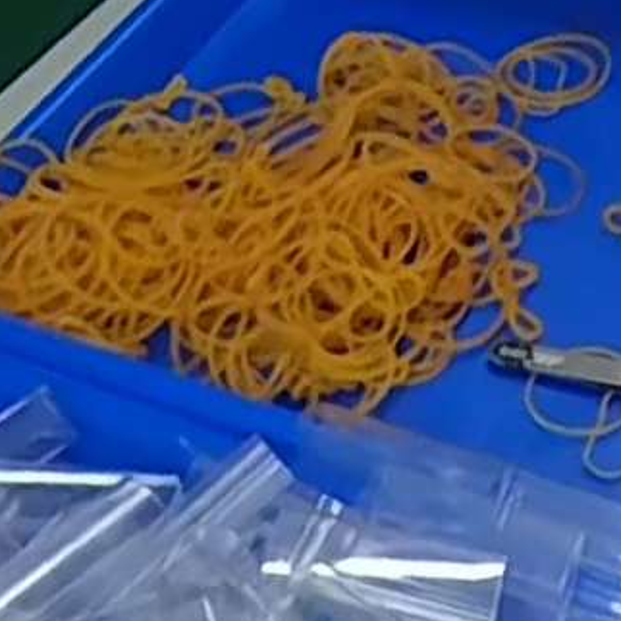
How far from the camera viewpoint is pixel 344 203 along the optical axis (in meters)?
0.409

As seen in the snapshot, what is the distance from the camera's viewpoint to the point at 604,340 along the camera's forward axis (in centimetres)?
39.2

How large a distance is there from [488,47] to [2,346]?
23.3 cm

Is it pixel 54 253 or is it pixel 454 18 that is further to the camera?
pixel 454 18

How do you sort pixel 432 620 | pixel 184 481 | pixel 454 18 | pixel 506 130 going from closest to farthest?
pixel 432 620 → pixel 184 481 → pixel 506 130 → pixel 454 18

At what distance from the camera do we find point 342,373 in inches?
15.34

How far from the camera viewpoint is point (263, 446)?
0.344 meters

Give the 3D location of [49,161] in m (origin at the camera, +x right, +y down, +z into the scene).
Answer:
(-0.090, -0.052, 0.457)

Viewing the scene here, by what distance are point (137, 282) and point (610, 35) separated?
0.203 m

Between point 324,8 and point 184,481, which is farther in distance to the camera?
point 324,8

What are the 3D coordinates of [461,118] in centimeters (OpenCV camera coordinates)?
(5.4, -6.8, 46.0)

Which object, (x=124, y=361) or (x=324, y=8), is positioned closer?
(x=124, y=361)

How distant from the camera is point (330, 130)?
45.8 centimetres

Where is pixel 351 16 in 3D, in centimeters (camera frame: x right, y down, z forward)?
(1.7, -12.2, 53.8)

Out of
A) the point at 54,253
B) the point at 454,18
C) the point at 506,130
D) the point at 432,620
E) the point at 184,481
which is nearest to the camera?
the point at 432,620

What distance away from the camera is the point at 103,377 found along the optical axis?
1.240 ft

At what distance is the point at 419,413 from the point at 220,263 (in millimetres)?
80

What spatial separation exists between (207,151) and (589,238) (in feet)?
0.445

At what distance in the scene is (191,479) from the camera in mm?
357

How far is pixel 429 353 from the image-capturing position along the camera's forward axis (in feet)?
1.308

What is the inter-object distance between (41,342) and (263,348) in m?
0.065

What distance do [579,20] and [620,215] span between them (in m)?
0.104

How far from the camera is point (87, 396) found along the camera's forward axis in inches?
14.73
